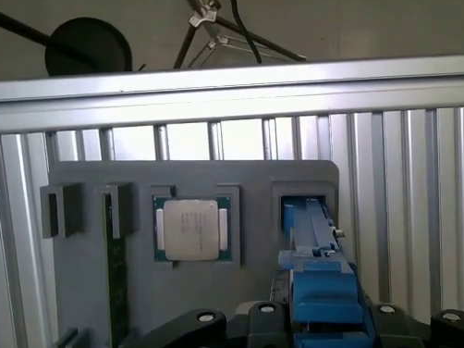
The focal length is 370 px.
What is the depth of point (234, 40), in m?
0.96
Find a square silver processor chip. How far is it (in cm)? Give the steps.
Position in the image: (189, 220)
Endpoints: (191, 200), (191, 260)
Size in pixels = 260 - 200 = 60 px
Physical size ≈ 4.1 cm
Distance = focal length × physical size / size in pixels = 370 × 4.1 / 60 = 25.3 cm
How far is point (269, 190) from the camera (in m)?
0.26
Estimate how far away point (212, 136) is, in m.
0.27
